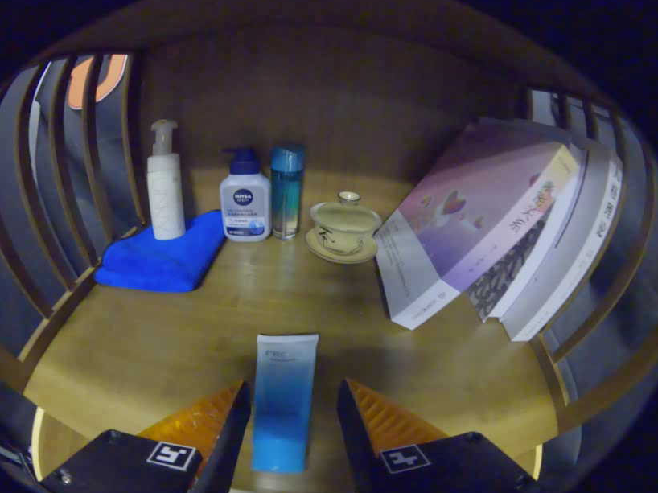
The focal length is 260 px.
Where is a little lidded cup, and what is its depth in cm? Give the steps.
Pixel: (344, 225)
Edge pixels: (312, 221), (373, 233)
Size in the image = √((373 - 312)² + (233 - 221)²) = 62 px
Physical size ≈ 6.6 cm
Distance = focal length × physical size / size in the image = 260 × 6.6 / 62 = 27.7 cm
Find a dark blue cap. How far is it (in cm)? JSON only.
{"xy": [244, 162], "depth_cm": 25.3}
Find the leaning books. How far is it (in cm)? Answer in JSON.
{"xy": [504, 223], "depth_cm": 13.4}
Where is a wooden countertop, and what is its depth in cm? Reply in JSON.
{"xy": [142, 343], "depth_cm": 19.0}
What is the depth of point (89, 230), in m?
0.220
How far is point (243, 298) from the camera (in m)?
0.245
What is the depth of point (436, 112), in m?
0.209
